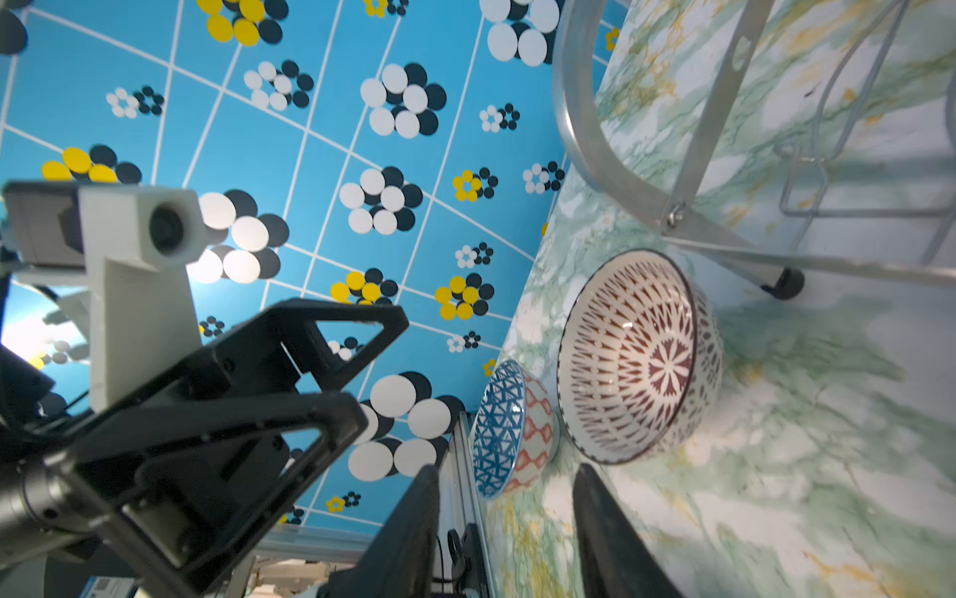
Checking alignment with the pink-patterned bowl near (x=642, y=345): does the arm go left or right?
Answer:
Right
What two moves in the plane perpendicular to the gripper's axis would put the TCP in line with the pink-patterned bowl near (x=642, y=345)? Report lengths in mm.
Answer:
Right by 98 mm / down by 44 mm
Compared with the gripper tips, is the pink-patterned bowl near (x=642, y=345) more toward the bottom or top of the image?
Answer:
Top
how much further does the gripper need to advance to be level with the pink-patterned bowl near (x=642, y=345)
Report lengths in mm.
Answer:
~127 mm
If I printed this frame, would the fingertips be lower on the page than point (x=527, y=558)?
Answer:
No
